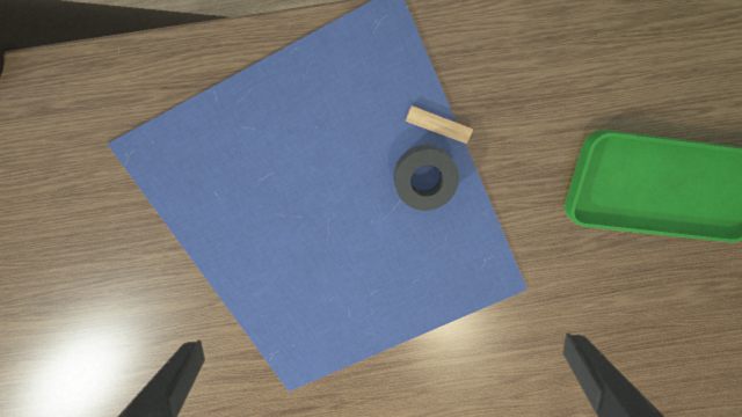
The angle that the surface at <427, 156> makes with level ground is 1°.
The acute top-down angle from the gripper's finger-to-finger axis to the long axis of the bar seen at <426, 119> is 22°.
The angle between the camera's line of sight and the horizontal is 68°.
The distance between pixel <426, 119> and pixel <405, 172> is 5.3 cm.
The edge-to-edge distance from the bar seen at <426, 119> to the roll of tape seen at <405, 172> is 1.3 cm.
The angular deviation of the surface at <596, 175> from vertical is 90°.
